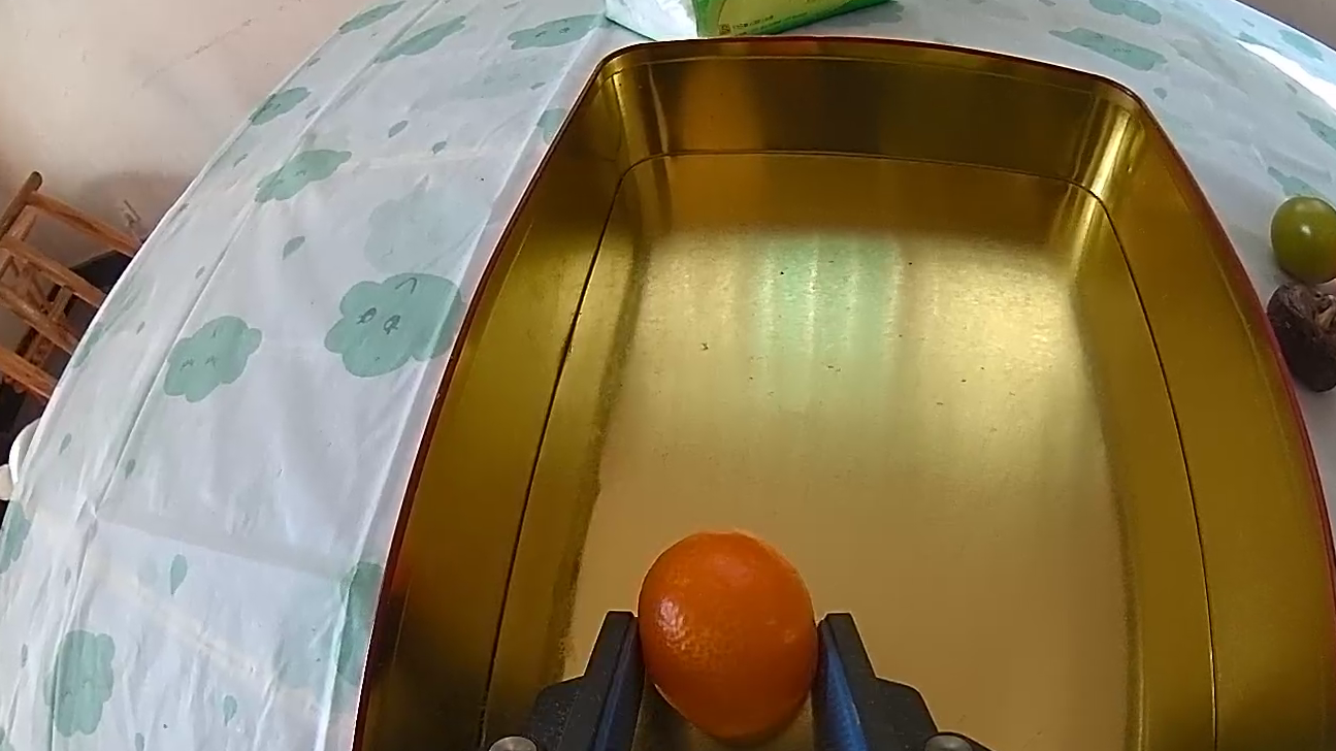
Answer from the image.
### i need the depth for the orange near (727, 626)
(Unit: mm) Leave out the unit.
106

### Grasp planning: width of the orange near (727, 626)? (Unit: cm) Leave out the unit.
3.2

